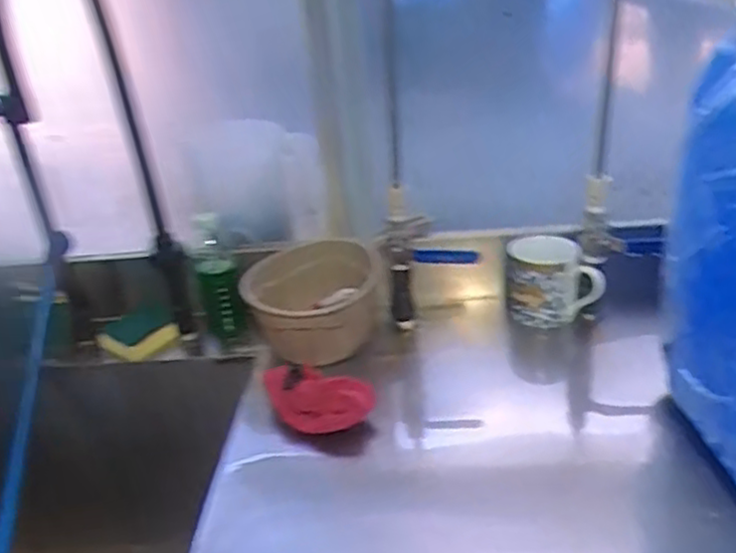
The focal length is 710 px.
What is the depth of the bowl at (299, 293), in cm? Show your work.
Opposite edges: (241, 295), (380, 295)
True size ~ 19.0 cm
Size in pixels = 380 - 241 = 139 px
Depth = focal length * true size / size in pixels = 710 * 19.0 / 139 = 97.1 cm
